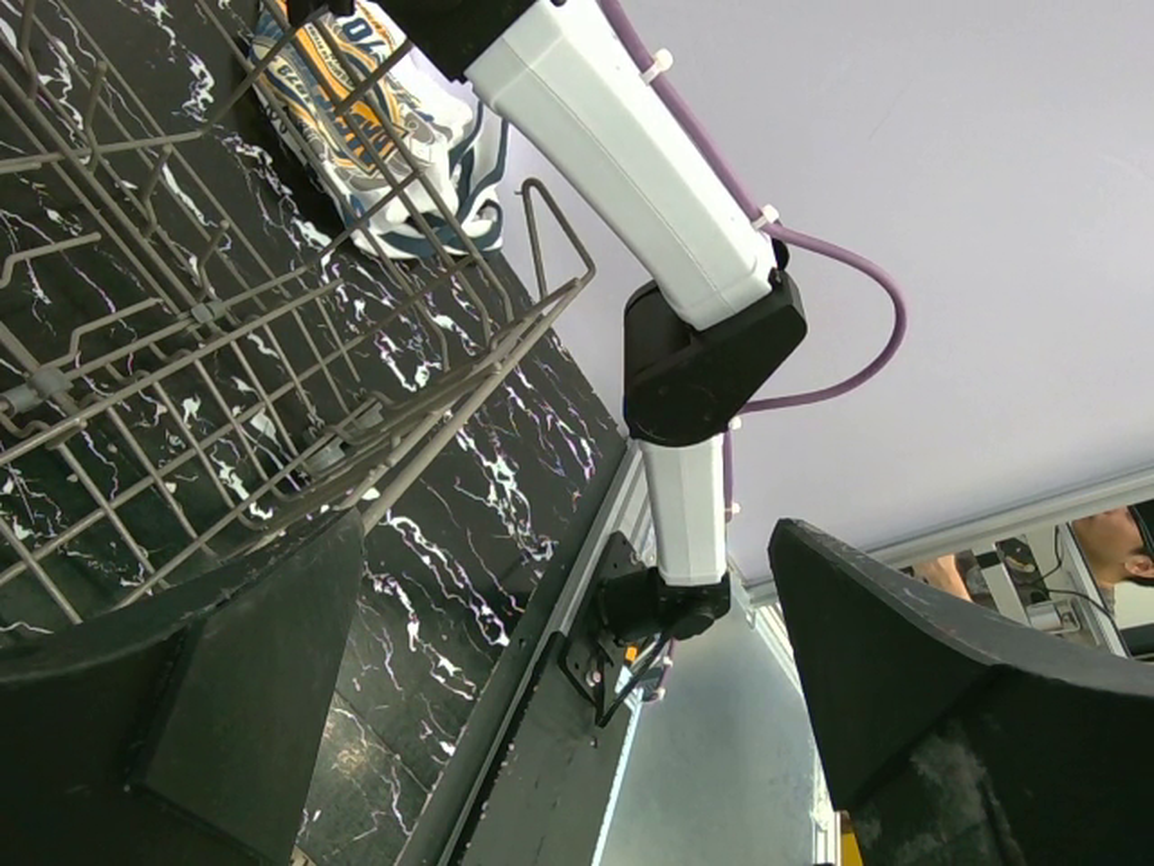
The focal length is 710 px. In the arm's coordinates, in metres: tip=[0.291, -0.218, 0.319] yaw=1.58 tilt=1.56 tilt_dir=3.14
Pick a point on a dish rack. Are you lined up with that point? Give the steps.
Dish rack: pixel (199, 405)
Where the gripper would land if lowered vertically: (16, 772)
Offset right in the image ≈ 0.002 m
Offset up in the image ≈ 0.213 m
Image right, in the arm's axes = (cos(yaw), sin(yaw)) = (cos(1.58), sin(1.58)) = (-0.009, 1.000)
Image up, in the arm's axes = (-sin(yaw), cos(yaw)) = (-1.000, -0.009)
Move = offset right * image right + offset up * image up = 0.002 * (-0.009, 1.000) + 0.213 * (-1.000, -0.009) = (-0.213, 0.000) m
Target = tip + move = (0.291, -0.218) + (-0.213, 0.000) = (0.078, -0.218) m
Length of the move = sqrt((-0.213)^2 + 0.000^2) = 0.213 m
Lined up (within 0.02 m)? 0.213 >= 0.02, so no
